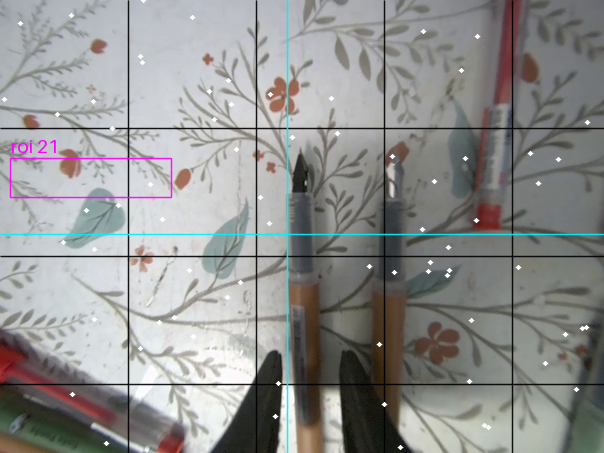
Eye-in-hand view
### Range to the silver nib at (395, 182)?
9.2 cm

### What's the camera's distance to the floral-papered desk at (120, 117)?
10.9 cm

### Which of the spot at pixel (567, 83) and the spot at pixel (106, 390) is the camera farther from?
the spot at pixel (106, 390)

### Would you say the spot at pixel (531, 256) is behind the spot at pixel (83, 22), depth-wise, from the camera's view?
no

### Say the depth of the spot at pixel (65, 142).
11.4 cm

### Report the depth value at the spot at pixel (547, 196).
8.4 cm

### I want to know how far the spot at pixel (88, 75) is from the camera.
10.9 cm

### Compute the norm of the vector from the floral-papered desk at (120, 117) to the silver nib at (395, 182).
11.4 cm

